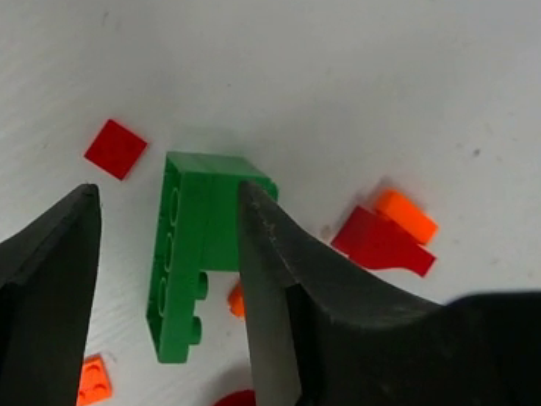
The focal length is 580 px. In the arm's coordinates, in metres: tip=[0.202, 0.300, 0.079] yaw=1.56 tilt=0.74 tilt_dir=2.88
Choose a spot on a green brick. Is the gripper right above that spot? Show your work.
Green brick: pixel (196, 230)
Going straight down, the gripper lands at: (138, 154)
Gap right in the image ≈ 0.014 m
Gap up in the image ≈ -0.019 m
Image right, in the arm's axes = (cos(yaw), sin(yaw)) = (cos(1.56), sin(1.56)) = (0.011, 1.000)
Image up, in the arm's axes = (-sin(yaw), cos(yaw)) = (-1.000, 0.011)
Move = gap right × image right + gap up × image up = 0.014 × (0.011, 1.000) + (-0.019) × (-1.000, 0.011) = (0.019, 0.014) m
Target = tip + move = (0.202, 0.300) + (0.019, 0.014) = (0.221, 0.314) m
Distance to move = √(0.019² + 0.014²) = 0.024 m
Lined up (within 0.02 m)? 0.024 ≥ 0.02, so no
